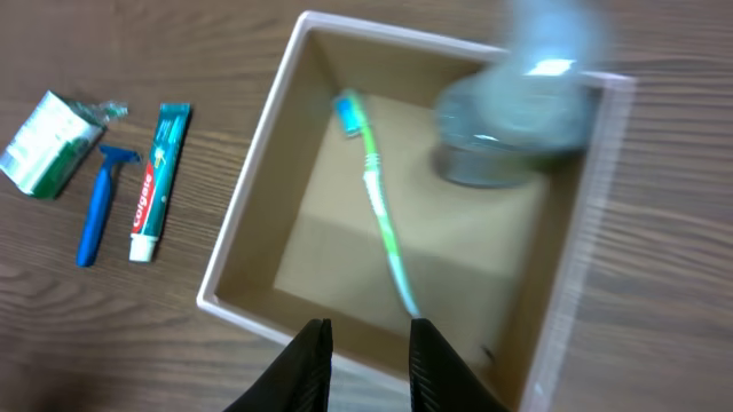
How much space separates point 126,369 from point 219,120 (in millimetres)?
234

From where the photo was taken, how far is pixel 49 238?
35.4 cm

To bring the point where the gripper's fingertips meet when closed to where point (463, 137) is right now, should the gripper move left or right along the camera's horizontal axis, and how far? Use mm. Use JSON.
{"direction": "right", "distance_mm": 53}

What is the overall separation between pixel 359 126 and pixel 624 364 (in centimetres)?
26.3

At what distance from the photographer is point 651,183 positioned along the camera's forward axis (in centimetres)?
27.3

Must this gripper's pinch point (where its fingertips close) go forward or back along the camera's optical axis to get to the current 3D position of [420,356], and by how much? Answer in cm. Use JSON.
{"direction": "back", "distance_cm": 2.0}

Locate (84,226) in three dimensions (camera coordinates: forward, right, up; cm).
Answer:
(33.4, -25.3, -2.0)

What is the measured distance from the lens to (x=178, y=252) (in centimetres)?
32.9

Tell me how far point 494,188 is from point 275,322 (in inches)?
7.31

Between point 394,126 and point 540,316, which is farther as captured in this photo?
point 394,126

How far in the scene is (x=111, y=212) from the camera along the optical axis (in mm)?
347

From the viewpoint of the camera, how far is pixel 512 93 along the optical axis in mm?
167

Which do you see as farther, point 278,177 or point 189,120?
point 189,120

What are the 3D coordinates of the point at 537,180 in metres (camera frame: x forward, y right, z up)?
(0.286, 0.135, 0.019)

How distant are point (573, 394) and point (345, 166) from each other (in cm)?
24.0

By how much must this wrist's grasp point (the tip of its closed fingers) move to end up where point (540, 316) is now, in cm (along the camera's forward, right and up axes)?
(10.3, 9.5, -2.5)

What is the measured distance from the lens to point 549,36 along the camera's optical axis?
0.990ft

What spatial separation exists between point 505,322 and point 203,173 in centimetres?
28.3

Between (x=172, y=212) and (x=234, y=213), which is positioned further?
(x=172, y=212)

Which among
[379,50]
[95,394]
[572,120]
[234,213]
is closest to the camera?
[572,120]

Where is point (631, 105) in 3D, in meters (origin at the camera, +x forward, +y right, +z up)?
(0.283, 0.206, 0.076)

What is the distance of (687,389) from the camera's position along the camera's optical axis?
9.84 inches

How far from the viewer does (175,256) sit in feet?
1.08

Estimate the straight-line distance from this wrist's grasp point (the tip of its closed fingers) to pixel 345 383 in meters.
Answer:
0.22

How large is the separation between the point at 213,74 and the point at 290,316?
0.24 metres

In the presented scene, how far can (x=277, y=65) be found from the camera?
34.1 centimetres

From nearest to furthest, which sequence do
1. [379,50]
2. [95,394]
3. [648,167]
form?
[379,50], [648,167], [95,394]
